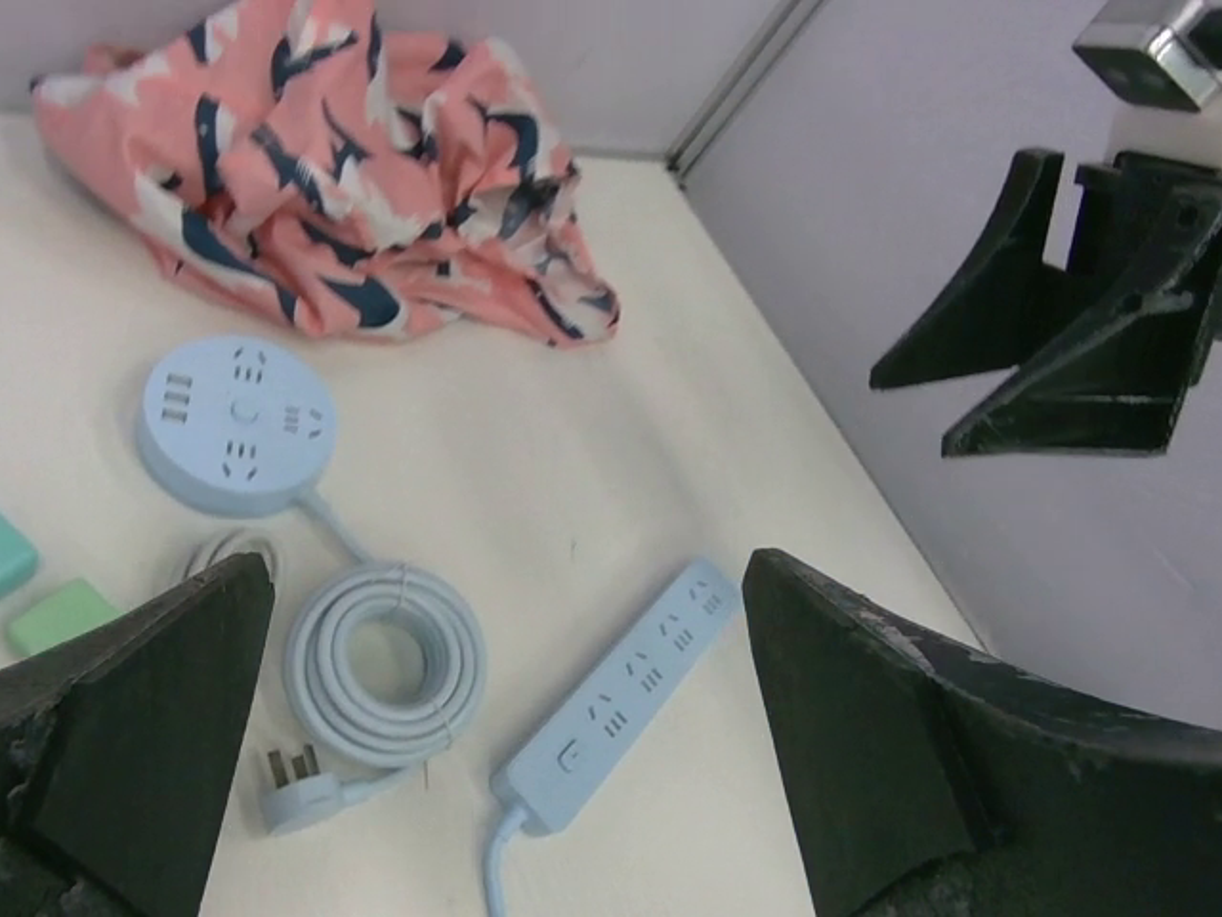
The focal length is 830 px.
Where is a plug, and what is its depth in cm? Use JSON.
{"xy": [304, 797], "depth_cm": 37.3}
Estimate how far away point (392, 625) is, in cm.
47.4
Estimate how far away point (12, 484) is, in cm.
41.7
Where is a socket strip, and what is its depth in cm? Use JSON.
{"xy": [547, 784], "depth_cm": 43.6}
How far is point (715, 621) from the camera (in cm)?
55.0
